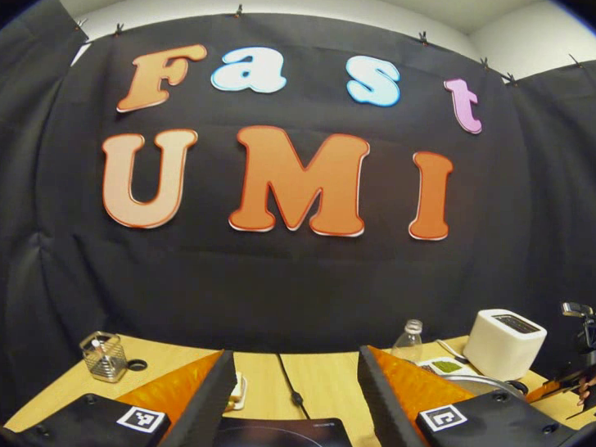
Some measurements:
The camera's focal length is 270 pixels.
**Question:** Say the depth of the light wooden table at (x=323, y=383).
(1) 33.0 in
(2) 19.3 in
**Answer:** (2) 19.3 in

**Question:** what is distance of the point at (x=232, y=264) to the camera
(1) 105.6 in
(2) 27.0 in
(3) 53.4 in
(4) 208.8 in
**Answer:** (2) 27.0 in

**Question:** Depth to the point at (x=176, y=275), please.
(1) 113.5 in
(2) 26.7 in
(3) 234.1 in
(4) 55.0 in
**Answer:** (2) 26.7 in

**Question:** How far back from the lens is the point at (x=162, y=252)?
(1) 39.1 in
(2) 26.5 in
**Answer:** (2) 26.5 in

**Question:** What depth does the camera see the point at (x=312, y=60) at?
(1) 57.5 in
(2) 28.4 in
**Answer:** (2) 28.4 in

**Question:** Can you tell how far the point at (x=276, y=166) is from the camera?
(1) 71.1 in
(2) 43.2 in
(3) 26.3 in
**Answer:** (3) 26.3 in

